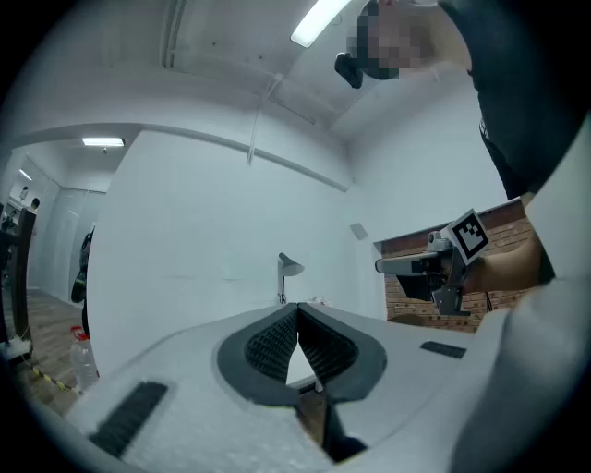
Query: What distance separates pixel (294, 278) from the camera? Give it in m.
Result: 1.1 metres
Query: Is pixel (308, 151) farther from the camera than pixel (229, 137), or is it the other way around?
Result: pixel (308, 151)
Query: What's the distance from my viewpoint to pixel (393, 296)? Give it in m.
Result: 1.3 metres
